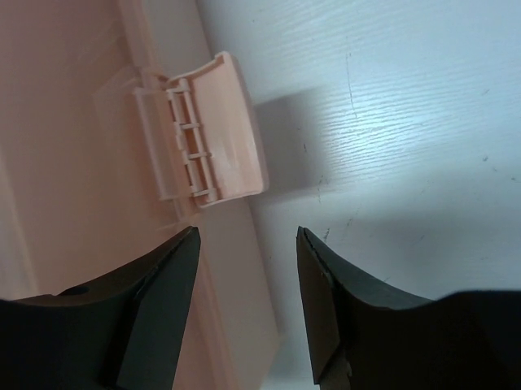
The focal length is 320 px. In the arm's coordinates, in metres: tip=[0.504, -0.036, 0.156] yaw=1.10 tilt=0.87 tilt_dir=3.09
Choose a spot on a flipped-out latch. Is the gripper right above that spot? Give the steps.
Flipped-out latch: pixel (203, 130)
Going straight down, the gripper lands at: (325, 202)
Error right in the picture: about -0.052 m
Error up in the picture: about 0.054 m
Picture right, in the arm's axes = (cos(yaw), sin(yaw)) = (cos(1.10), sin(1.10)) = (0.454, 0.891)
Picture up, in the arm's axes = (-sin(yaw), cos(yaw)) = (-0.891, 0.454)
Move = error right * picture right + error up * picture up = -0.052 * (0.454, 0.891) + 0.054 * (-0.891, 0.454) = (-0.072, -0.022) m
Target = tip + move = (0.504, -0.036) + (-0.072, -0.022) = (0.432, -0.058) m
Length of the move = sqrt((-0.072)^2 + (-0.022)^2) = 0.075 m
Lined up (within 0.02 m)? 0.075 >= 0.02, so no
